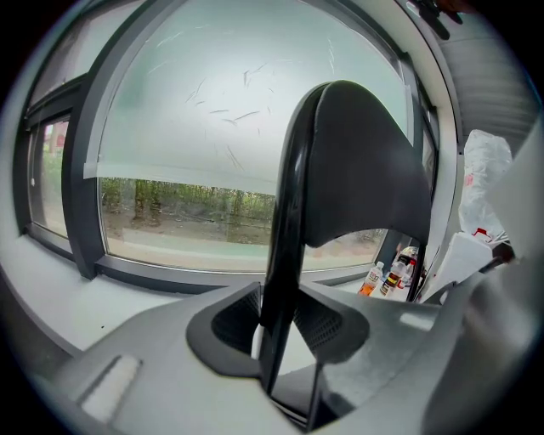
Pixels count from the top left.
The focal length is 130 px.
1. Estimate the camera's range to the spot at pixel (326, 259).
0.63 m
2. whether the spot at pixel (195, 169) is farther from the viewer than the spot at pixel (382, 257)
Nope
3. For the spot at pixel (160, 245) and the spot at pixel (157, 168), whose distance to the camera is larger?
The spot at pixel (160, 245)
